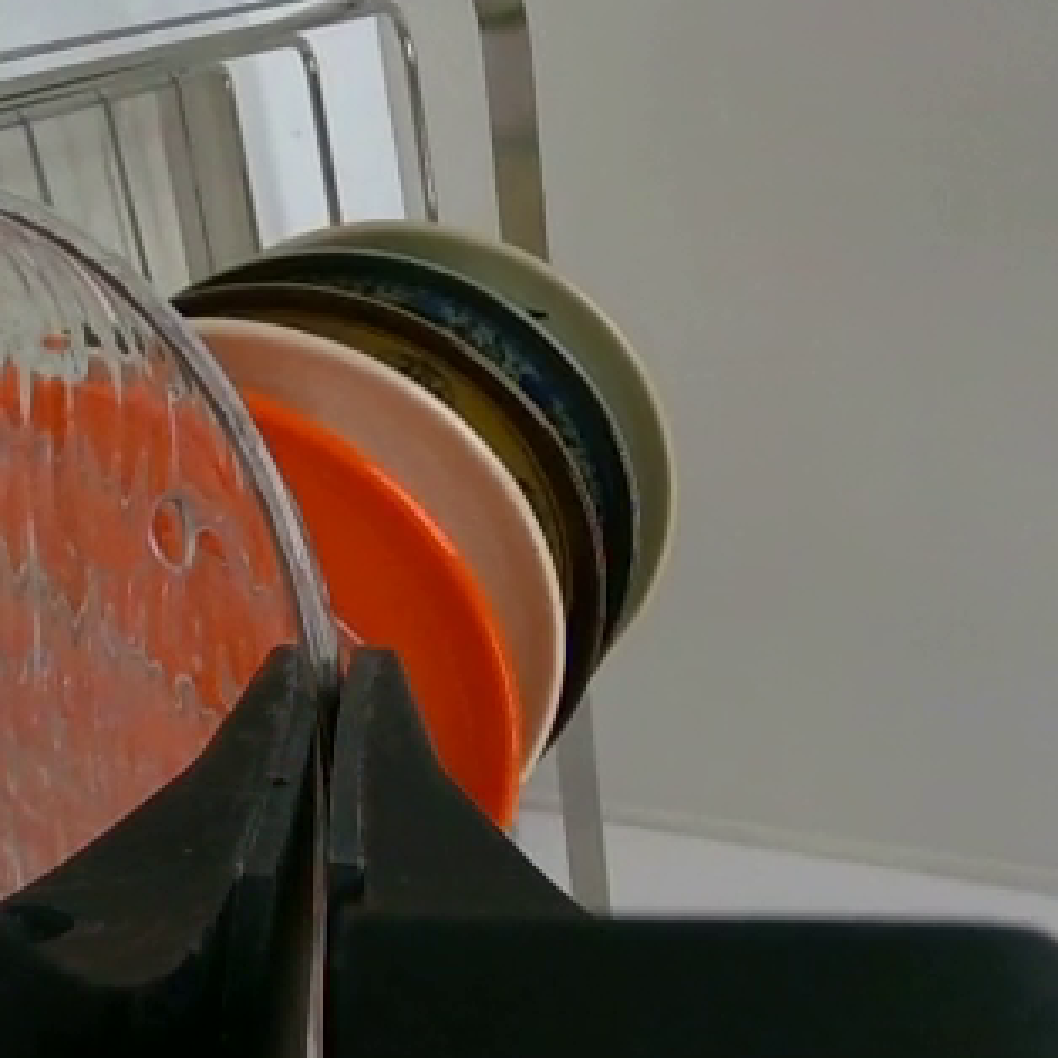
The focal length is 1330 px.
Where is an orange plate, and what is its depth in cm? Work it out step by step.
Position in the image: (409, 604)
Opposite edges: (266, 395), (518, 754)
Span in pixels = sqrt((518 - 266)^2 + (754 - 395)^2) = 439 px
Real span ≈ 8.6 cm
Distance = focal length * real span / span in pixels = 1330 * 8.6 / 439 = 26.1 cm
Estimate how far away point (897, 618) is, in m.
0.595
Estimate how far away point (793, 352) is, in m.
0.561
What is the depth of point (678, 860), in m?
0.687
